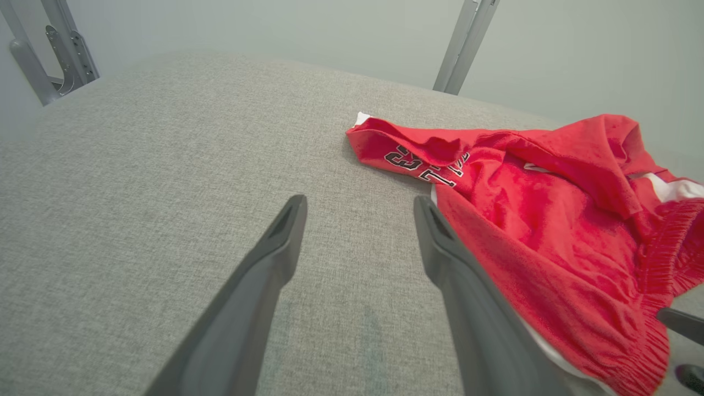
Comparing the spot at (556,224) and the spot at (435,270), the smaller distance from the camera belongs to the spot at (435,270).
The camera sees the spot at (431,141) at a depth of 193 millimeters.
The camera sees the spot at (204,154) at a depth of 214 millimeters.
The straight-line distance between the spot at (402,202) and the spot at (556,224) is 102 millimeters.
